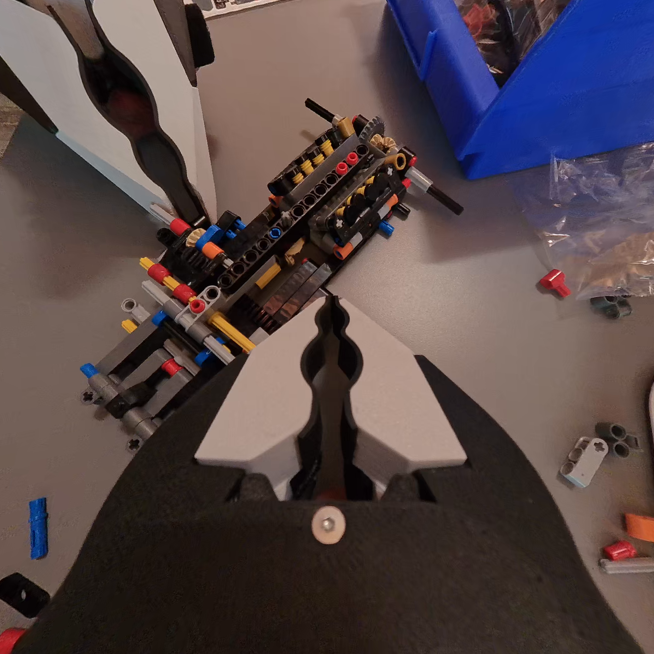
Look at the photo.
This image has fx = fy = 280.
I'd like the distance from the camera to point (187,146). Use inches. Around 5.6 inches.
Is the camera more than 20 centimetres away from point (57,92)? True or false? False.
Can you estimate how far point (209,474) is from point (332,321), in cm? Around 8.5 centimetres, point to point.
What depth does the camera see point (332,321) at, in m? Roughly 0.134 metres.
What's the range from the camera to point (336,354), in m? Roughly 0.152 metres.
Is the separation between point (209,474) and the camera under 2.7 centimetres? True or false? False.
